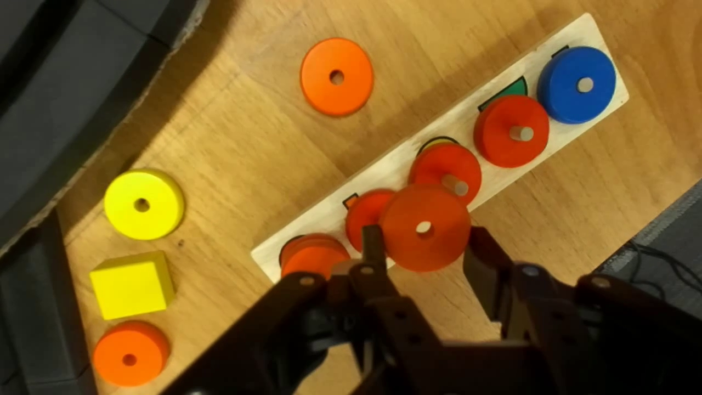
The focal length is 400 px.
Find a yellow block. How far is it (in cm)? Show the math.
Pixel: (132, 286)
Edges: (126, 256), (137, 313)
Size in the image = √((137 − 126)² + (313 − 256)²) = 58 px
True size ≈ 3.0 cm
Depth = focal length × true size ÷ size in the image = 400 × 3.0 ÷ 58 = 20.7 cm
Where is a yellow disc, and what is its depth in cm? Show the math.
Pixel: (145, 204)
Edges: (143, 169), (143, 239)
Size in the image = 239 − 169 = 70 px
True size ≈ 3.6 cm
Depth = focal length × true size ÷ size in the image = 400 × 3.6 ÷ 70 = 20.6 cm
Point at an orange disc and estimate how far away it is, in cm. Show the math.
Pixel: (337, 69)
Edges: (337, 38), (337, 115)
Size in the image = 115 − 38 = 77 px
True size ≈ 3.7 cm
Depth = focal length × true size ÷ size in the image = 400 × 3.7 ÷ 77 = 19.2 cm
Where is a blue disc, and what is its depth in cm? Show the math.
Pixel: (581, 63)
Edges: (538, 85), (615, 85)
Size in the image = 615 − 538 = 77 px
True size ≈ 3.7 cm
Depth = focal length × true size ÷ size in the image = 400 × 3.7 ÷ 77 = 19.2 cm
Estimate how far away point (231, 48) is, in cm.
20.1
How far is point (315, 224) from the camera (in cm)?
21.4
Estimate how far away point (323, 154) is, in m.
0.217
